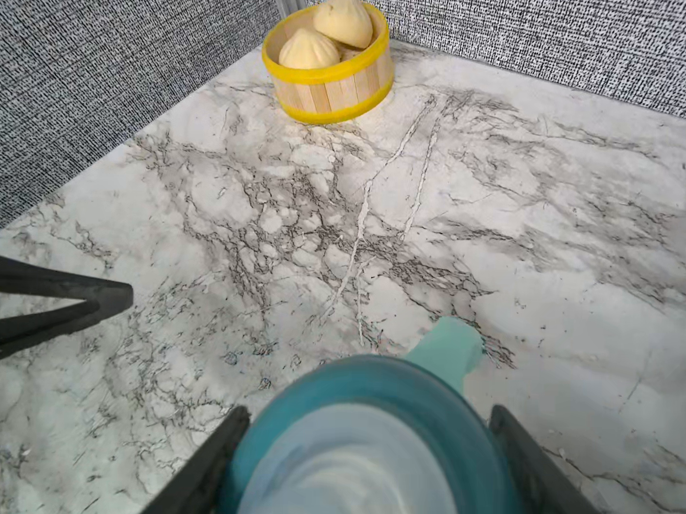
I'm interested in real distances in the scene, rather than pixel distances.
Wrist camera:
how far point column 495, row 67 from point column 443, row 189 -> Approx. 0.224 meters
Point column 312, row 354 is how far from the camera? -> Approx. 0.277 meters
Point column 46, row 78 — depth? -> Approx. 0.452 meters
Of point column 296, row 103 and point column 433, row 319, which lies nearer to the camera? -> Point column 433, row 319
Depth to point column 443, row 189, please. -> Approx. 0.335 meters
